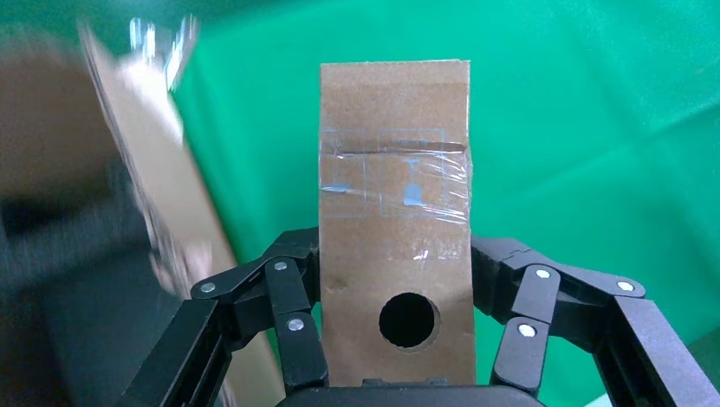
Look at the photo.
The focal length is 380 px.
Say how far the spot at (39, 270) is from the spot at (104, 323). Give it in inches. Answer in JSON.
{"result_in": 3.1}
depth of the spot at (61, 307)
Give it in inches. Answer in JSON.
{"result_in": 14.6}
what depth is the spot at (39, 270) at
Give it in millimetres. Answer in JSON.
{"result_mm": 365}
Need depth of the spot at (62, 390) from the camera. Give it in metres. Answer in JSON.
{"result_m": 0.367}
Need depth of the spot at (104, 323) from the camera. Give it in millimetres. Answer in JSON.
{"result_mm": 382}
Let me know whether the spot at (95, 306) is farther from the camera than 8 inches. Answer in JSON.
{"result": true}
